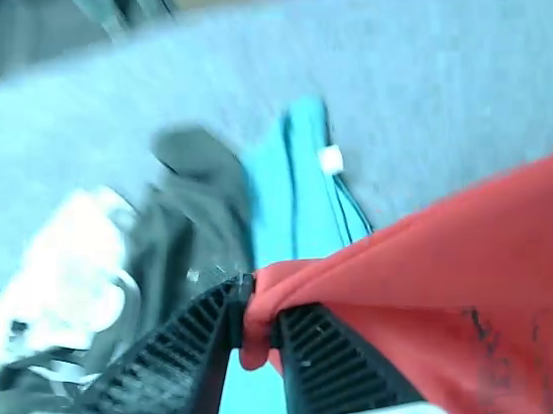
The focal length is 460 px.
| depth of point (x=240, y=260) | 364 millimeters |
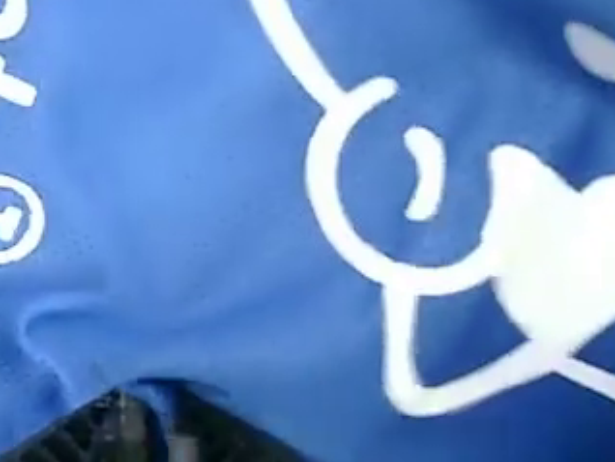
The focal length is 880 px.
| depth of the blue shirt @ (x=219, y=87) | 134 millimeters |
